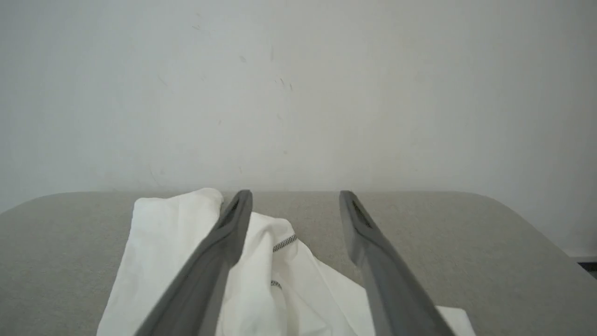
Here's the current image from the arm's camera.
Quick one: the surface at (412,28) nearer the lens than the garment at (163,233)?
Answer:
No
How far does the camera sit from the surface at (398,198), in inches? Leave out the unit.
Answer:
16.6
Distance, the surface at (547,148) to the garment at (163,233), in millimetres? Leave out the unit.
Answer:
764
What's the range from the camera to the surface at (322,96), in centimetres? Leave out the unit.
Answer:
48.5
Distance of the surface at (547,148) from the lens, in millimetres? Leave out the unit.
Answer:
471
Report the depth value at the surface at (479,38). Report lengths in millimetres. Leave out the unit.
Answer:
403
